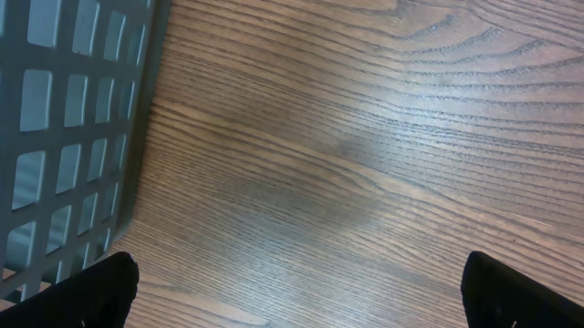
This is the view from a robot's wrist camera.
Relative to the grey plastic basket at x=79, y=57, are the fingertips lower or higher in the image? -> Lower.
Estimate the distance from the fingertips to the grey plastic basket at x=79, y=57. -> About 14.1 cm.
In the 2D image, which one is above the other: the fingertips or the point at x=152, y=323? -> The fingertips.
